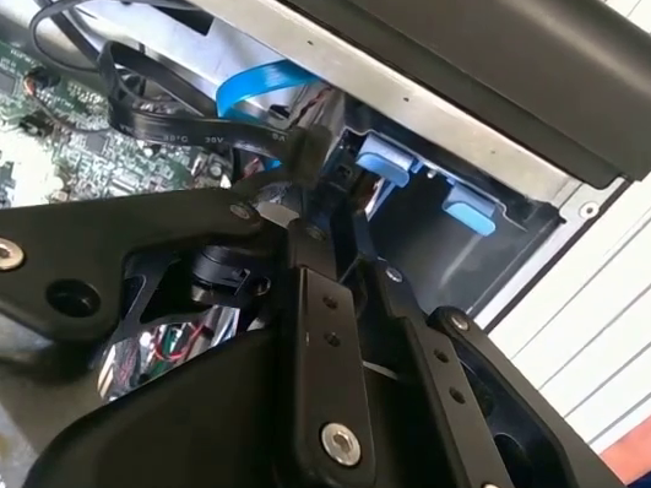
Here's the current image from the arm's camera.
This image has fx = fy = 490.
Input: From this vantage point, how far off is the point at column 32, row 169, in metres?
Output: about 0.299 m
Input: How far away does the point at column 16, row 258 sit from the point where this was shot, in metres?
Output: about 0.069 m
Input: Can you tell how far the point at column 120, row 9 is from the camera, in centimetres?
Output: about 18.0 cm
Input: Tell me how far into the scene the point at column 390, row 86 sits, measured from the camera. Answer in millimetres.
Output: about 121 mm
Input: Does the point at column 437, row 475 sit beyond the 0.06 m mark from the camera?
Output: yes
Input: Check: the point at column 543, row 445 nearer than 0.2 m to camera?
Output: yes
